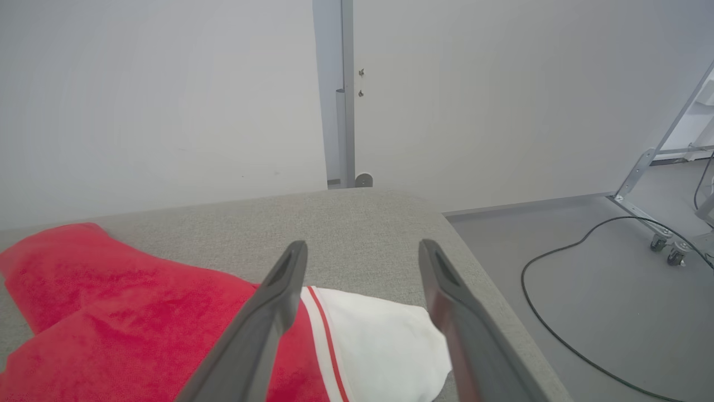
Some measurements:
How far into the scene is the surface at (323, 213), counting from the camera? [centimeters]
40 cm
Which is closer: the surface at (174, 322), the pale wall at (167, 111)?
the surface at (174, 322)
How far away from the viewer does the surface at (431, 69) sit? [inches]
23 in
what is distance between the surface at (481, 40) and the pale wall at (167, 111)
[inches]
25 in
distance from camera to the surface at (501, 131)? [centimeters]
76 cm
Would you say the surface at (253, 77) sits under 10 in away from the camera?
nope
